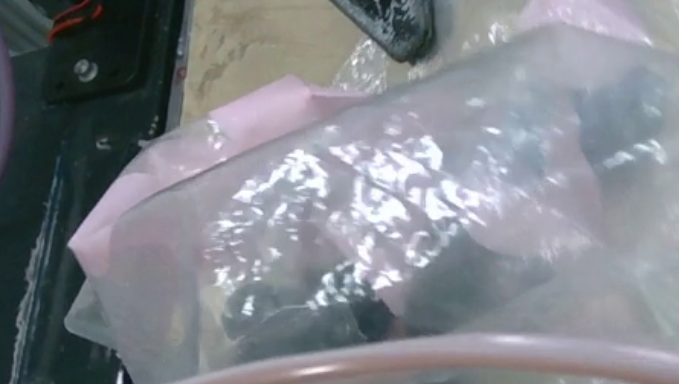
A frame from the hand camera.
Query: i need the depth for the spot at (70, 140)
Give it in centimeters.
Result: approximately 40.8 cm
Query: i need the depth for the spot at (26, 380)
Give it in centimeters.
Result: approximately 34.7 cm
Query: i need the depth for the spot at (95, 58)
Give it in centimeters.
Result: approximately 42.1 cm
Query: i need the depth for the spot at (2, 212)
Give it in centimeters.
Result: approximately 40.2 cm
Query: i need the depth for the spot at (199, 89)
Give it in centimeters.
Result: approximately 39.3 cm
